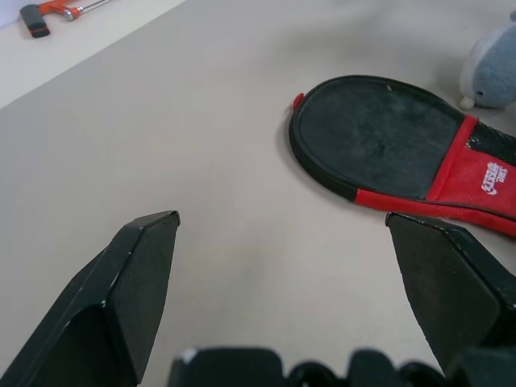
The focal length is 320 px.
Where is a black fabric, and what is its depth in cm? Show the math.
Location: (373, 133)
Edges: (301, 102), (437, 169)
Span in pixels = √((437 - 301)² + (169 - 102)²) = 152 px
Real span ≈ 15.0 cm
Distance = focal length · real span / span in pixels = 320 · 15.0 / 152 = 31.6 cm
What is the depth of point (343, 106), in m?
0.34
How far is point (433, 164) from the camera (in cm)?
28.9
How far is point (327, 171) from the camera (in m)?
0.28
